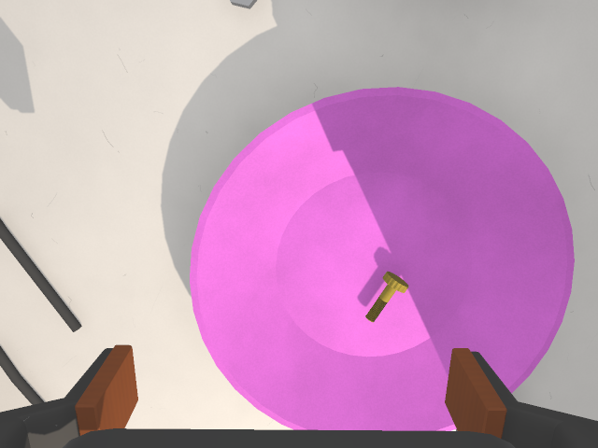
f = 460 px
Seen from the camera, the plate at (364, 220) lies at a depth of 208 mm.
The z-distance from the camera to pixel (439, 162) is 196 mm.
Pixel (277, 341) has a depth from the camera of 218 mm.
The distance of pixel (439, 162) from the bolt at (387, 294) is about 63 mm.
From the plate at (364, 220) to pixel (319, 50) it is 76 mm.
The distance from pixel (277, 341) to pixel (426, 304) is 74 mm.
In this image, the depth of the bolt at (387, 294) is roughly 209 mm.
